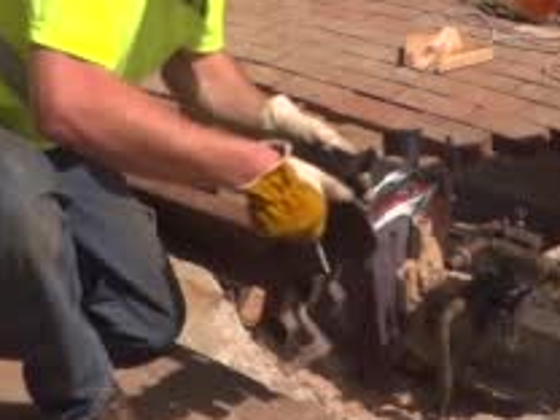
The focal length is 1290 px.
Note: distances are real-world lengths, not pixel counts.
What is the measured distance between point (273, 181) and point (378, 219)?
0.57 metres

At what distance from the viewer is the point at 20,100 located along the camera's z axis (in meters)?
2.89

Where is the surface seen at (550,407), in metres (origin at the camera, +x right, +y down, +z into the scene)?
(0.74, 0.54, 3.56)

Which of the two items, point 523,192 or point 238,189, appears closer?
point 238,189

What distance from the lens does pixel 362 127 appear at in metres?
4.47

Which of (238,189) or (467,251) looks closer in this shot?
(238,189)

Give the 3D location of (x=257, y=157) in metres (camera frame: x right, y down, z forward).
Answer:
(-0.05, -0.11, 2.68)

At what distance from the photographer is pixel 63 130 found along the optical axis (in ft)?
8.36

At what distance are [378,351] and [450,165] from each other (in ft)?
2.89

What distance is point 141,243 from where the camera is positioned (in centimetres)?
302

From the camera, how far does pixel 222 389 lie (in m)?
3.28

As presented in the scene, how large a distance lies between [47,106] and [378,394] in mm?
1610

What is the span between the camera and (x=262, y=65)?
16.6ft

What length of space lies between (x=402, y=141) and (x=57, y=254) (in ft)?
4.29

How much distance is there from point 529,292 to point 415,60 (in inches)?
65.5

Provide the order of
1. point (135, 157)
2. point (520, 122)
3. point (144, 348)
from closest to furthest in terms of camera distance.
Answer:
point (135, 157) → point (144, 348) → point (520, 122)

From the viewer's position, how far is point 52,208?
107 inches

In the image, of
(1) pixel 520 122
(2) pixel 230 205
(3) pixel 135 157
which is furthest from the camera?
(1) pixel 520 122

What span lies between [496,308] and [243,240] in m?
0.73

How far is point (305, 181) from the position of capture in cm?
274

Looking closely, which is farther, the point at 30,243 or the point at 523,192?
the point at 523,192

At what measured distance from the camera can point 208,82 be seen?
3.26 meters

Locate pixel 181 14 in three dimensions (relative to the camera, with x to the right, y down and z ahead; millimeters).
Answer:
(-232, -460, 3030)
